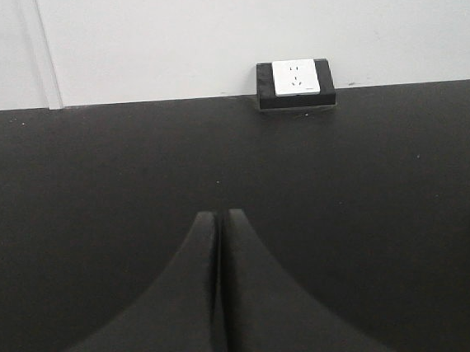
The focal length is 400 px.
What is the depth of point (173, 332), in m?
0.06
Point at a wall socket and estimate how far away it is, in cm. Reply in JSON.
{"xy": [295, 76], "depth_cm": 80.3}
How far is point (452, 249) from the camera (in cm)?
41.6
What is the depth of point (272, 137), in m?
0.68
